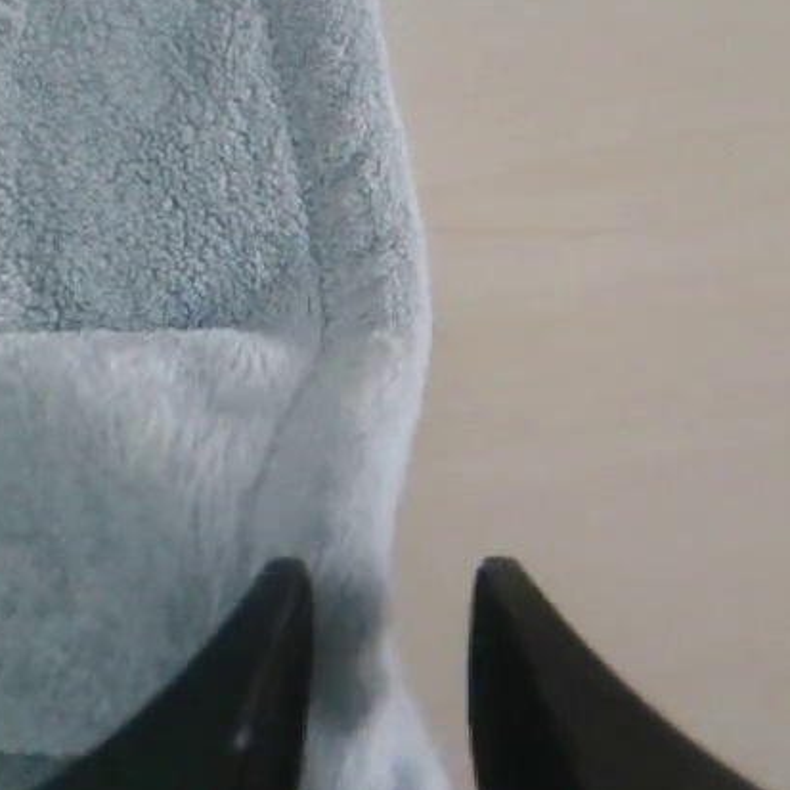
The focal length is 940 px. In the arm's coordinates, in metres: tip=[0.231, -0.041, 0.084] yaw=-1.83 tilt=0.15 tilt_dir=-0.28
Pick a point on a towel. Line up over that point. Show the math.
Towel: at (109, 308)
Where the gripper would land: (388, 447)
Offset right in the image ~ -0.052 m
Offset up in the image ~ 0.034 m
Image right, in the arm's axes = (cos(yaw), sin(yaw)) = (cos(-1.83), sin(-1.83)) = (-0.256, -0.967)
Image up, in the arm's axes = (-sin(yaw), cos(yaw)) = (0.967, -0.256)
Move = offset right * image right + offset up * image up = -0.052 * (-0.256, -0.967) + 0.034 * (0.967, -0.256) = (0.046, 0.042) m
Goal = tip + move = (0.231, -0.041) + (0.046, 0.042) = (0.277, 0.001) m
Length of the move = sqrt(0.046**2 + 0.042**2) = 0.062 m
Lined up already (within 0.02 m)? 0.062 >= 0.02, so no
